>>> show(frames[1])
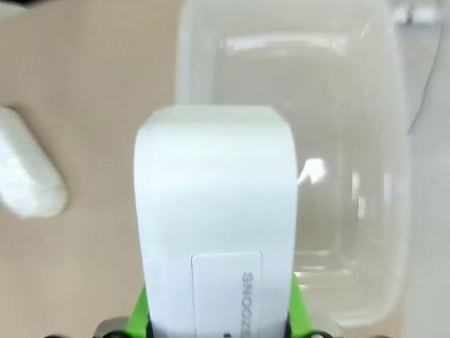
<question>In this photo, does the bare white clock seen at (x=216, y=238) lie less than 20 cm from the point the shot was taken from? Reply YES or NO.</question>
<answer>YES.</answer>
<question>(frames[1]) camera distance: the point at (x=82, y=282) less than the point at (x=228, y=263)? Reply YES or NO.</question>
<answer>NO.</answer>
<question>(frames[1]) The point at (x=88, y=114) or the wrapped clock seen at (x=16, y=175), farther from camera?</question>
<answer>point at (x=88, y=114)</answer>
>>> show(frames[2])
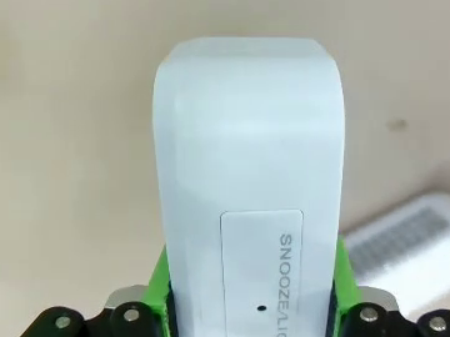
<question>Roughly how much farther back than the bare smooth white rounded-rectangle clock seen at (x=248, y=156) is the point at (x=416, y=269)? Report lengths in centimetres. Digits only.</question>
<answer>21.5</answer>
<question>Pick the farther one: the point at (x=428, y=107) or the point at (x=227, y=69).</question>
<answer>point at (x=428, y=107)</answer>
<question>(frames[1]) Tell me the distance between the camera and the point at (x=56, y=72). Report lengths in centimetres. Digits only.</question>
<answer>48.0</answer>
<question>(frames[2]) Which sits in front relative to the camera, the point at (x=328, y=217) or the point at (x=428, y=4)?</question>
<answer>point at (x=328, y=217)</answer>
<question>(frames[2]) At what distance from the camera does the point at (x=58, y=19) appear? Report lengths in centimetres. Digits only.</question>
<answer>30.3</answer>
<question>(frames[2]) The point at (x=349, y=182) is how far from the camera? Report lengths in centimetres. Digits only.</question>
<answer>36.7</answer>
